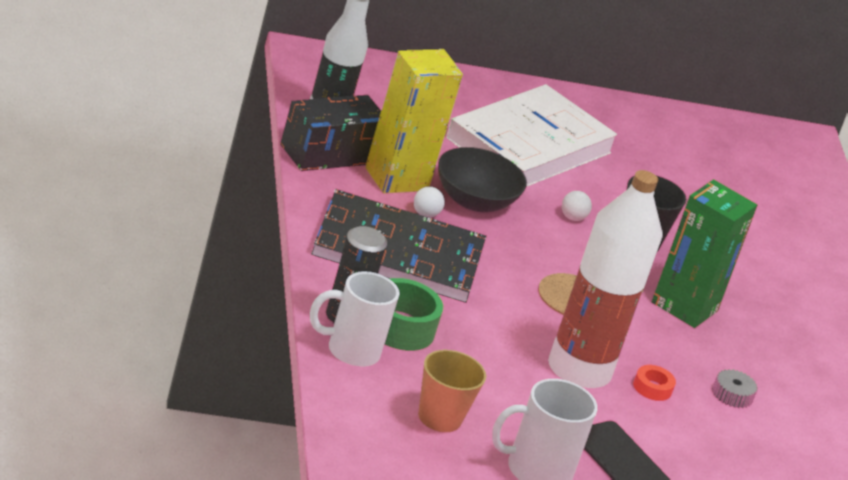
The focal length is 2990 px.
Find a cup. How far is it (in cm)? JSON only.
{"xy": [449, 389], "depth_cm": 373.9}
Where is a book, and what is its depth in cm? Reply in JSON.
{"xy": [409, 243], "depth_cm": 409.3}
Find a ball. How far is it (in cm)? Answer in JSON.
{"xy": [576, 205], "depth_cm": 425.1}
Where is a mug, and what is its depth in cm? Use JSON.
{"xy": [549, 431], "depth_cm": 369.6}
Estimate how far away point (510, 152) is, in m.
4.32
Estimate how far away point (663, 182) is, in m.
4.26
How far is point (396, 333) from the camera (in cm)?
390.1
